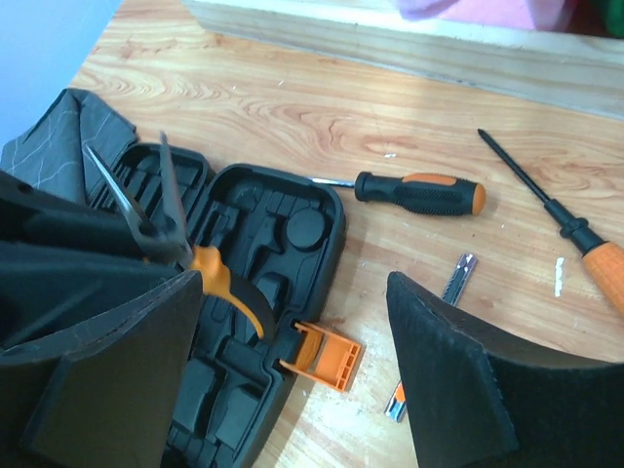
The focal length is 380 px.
Q1. Benchmarked against the black-handled screwdriver at x=419, y=192, is the pliers at x=155, y=229 farther or closer from the viewer's standpoint?
A1. Closer.

Q2. Is the pliers at x=155, y=229 further than 3.3 cm from the axis the gripper points along?
A2. Yes.

Q3. Where the black-handled screwdriver at x=419, y=192 is the reference, is the pliers at x=155, y=229 right or left of it in the photo?
A3. Left.

